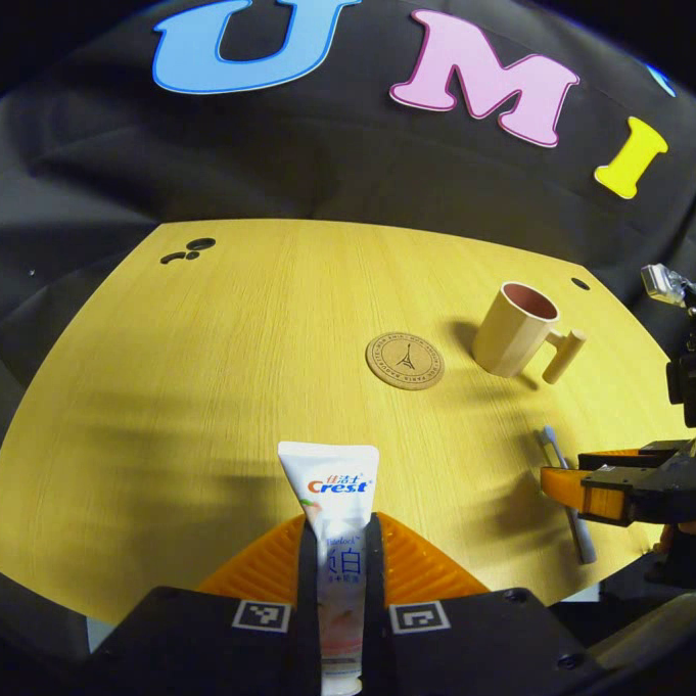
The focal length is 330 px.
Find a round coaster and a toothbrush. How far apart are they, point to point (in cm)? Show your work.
Round coaster: pixel (403, 359), depth ≈ 37.3 cm
Toothbrush: pixel (548, 432), depth ≈ 31.1 cm
Offset in the image plane ≈ 18.5 cm
Depth offset = 37.3 - 31.1 = 6.2 cm
Total distance = sqrt(offset in the image plane^2 + depth offset^2) = sqrt(18.5^2 + 6.2^2) = 19.5 cm
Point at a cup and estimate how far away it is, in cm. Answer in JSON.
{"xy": [521, 320], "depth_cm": 31.3}
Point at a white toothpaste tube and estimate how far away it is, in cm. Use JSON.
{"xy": [330, 471], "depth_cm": 11.7}
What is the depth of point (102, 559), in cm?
17.6
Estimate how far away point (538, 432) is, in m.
0.324
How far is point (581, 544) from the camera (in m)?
0.225
